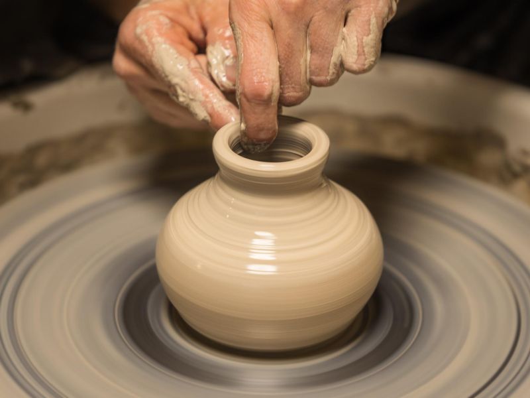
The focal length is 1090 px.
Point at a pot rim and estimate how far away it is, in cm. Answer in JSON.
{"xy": [273, 167], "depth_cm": 51.2}
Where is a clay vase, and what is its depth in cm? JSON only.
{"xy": [269, 246], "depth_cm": 51.5}
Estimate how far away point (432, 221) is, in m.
0.66
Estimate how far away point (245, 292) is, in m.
0.51
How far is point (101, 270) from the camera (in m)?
0.61
